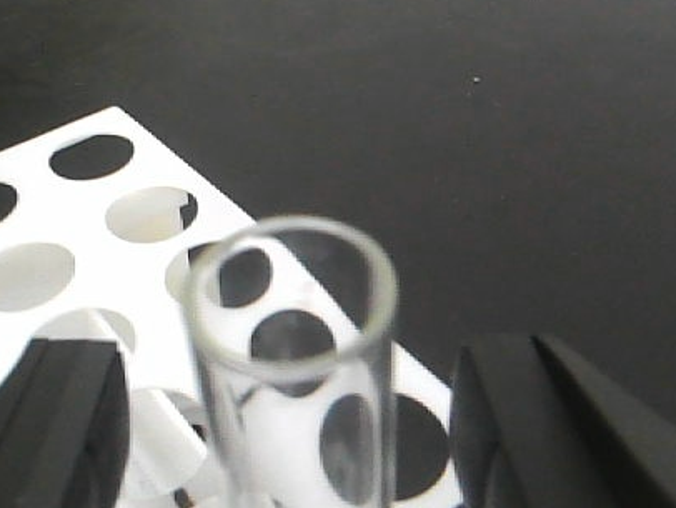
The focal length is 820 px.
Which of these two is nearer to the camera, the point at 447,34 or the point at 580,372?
the point at 580,372

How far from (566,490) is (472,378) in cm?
2.2

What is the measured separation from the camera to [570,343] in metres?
0.305

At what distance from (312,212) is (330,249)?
0.805ft

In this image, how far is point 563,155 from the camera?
38.4 cm

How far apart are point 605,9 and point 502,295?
24.9cm

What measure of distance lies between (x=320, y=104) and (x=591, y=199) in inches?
5.46

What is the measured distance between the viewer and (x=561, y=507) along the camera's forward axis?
3.39 inches

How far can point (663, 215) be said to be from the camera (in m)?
0.355

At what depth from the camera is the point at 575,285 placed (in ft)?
1.068

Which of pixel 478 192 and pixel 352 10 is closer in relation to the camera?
pixel 478 192

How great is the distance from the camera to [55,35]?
46.4cm

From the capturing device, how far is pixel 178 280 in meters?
0.195

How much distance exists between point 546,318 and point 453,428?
0.674 ft

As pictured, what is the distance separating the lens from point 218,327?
9.9 centimetres

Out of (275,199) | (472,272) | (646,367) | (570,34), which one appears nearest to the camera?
(646,367)

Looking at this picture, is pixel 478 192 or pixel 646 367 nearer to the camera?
pixel 646 367

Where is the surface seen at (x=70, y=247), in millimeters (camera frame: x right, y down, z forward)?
(-66, -2, 202)

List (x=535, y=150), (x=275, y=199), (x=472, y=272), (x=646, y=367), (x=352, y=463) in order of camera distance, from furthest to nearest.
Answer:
(x=535, y=150) → (x=275, y=199) → (x=472, y=272) → (x=646, y=367) → (x=352, y=463)

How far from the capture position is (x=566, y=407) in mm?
100

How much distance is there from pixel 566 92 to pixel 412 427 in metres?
0.242

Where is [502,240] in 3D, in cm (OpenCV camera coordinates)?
(6.7, -0.6, 34.3)

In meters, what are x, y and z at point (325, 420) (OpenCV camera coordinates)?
(-0.001, 0.018, 0.092)
